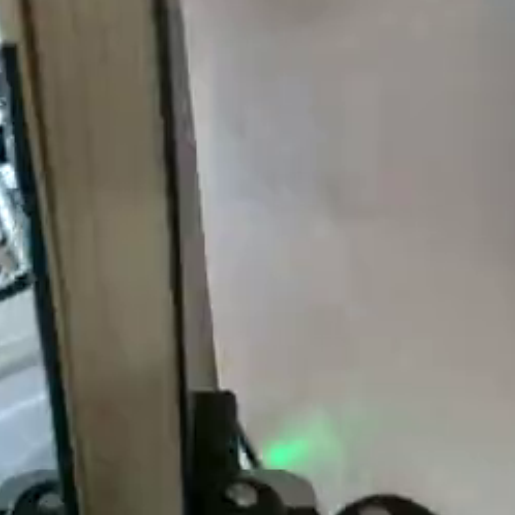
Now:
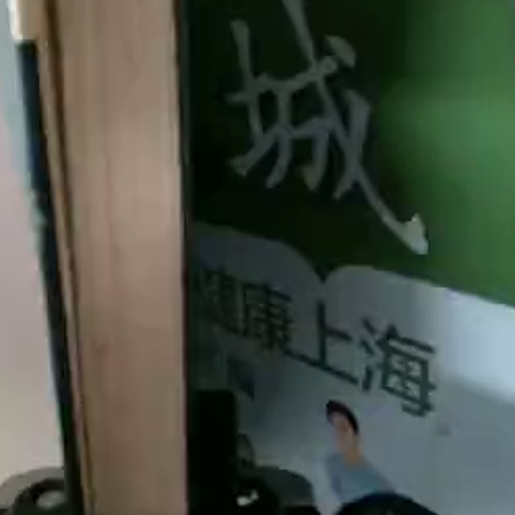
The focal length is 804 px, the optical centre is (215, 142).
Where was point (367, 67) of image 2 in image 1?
out of view
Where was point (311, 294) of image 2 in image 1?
out of view
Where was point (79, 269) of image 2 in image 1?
moved
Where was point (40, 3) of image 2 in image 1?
moved
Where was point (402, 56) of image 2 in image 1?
out of view
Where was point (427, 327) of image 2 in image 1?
out of view
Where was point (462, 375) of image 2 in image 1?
out of view
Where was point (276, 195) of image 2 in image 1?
out of view
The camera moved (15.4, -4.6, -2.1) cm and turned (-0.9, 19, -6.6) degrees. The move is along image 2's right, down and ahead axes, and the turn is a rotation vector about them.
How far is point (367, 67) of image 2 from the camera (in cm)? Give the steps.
Match in image 1: out of view, so can't triangulate
Estimated depth ≈ 13.5 cm
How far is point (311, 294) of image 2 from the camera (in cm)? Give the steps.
Match in image 1: out of view, so can't triangulate
Estimated depth ≈ 16.4 cm
